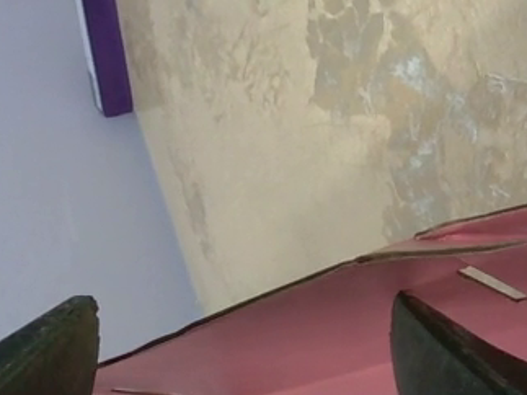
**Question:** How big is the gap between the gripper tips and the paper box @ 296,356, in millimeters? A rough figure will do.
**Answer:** 53 millimetres

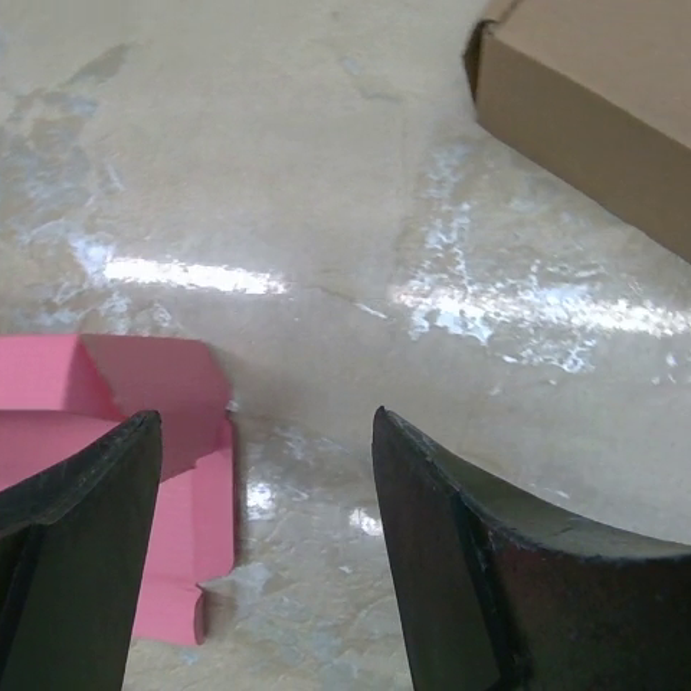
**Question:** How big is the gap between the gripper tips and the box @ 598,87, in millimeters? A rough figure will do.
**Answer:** 122 millimetres

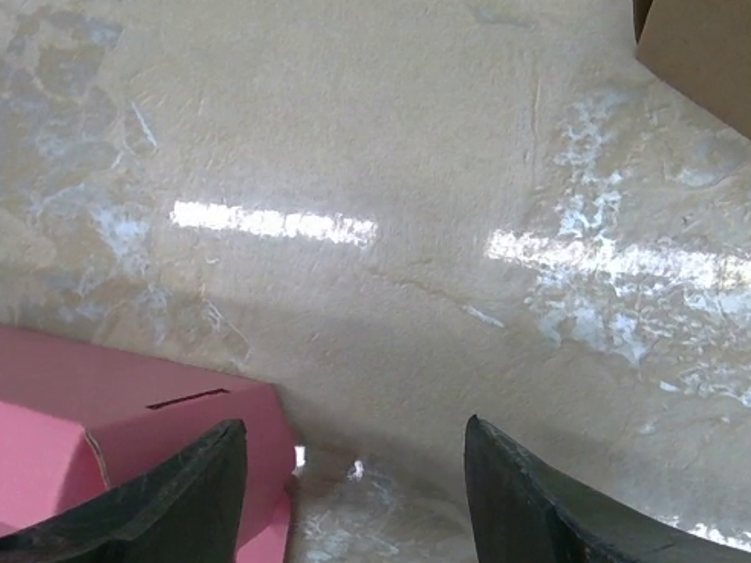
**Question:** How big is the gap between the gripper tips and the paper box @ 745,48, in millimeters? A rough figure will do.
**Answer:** 119 millimetres

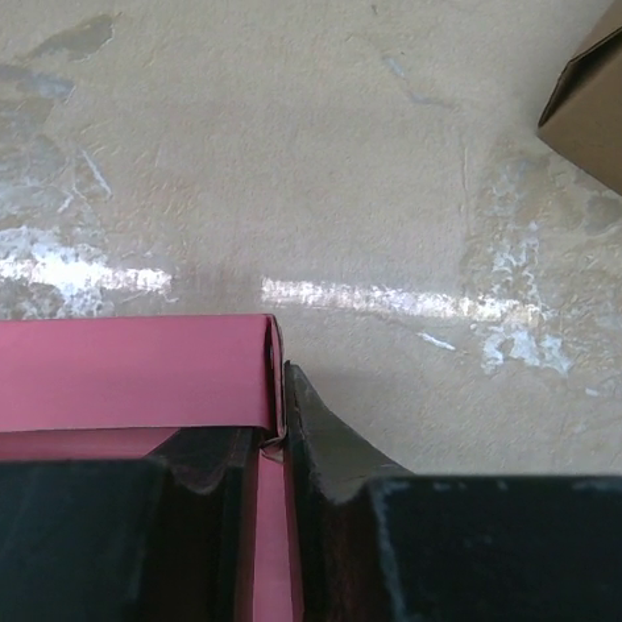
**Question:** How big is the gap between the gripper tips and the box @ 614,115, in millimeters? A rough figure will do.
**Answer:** 125 millimetres

